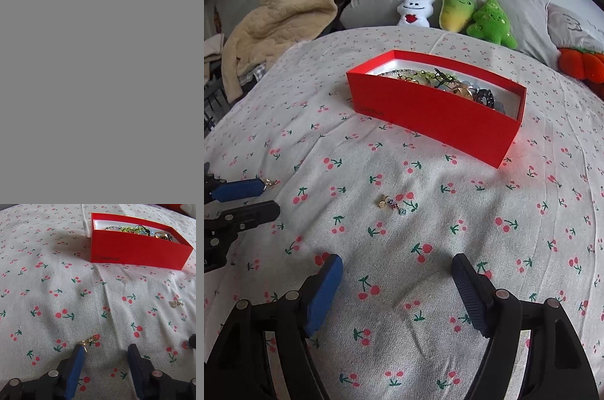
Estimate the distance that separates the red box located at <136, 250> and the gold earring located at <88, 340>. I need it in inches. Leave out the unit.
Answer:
6.0
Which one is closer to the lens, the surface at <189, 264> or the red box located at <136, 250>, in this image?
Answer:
red box located at <136, 250>
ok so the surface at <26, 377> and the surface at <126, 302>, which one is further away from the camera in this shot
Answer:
surface at <126, 302>
